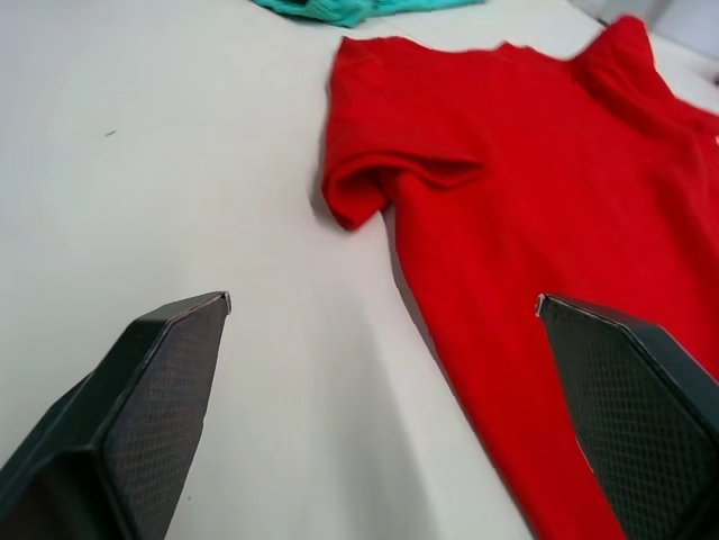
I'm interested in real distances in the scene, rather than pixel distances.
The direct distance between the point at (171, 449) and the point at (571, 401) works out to 75 millimetres.
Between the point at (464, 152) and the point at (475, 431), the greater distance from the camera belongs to the point at (464, 152).
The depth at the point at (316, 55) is 314 millimetres.
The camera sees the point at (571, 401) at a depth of 87 millimetres.
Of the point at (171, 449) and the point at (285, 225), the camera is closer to the point at (171, 449).
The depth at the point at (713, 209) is 269 millimetres.
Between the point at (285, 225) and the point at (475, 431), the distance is 107 millimetres.
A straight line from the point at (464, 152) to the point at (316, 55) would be 145 millimetres long.
